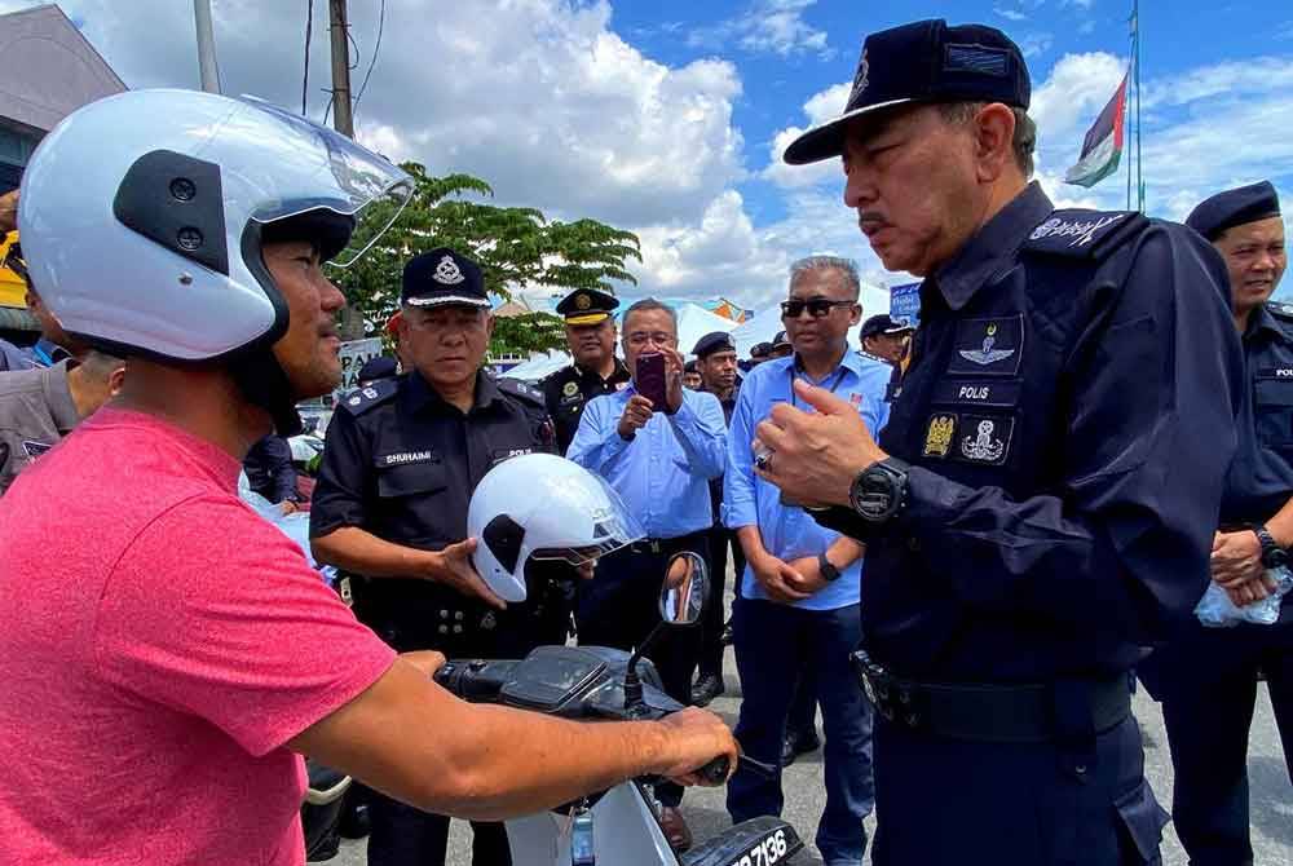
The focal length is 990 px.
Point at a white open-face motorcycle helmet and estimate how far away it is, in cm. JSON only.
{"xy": [193, 222], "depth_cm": 82.4}
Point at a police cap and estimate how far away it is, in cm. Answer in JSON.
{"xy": [923, 78], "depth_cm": 107.1}
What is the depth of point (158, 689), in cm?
73.6
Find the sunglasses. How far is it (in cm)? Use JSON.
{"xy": [812, 306], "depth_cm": 203.1}
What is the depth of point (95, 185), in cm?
80.9
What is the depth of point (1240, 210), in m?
1.697
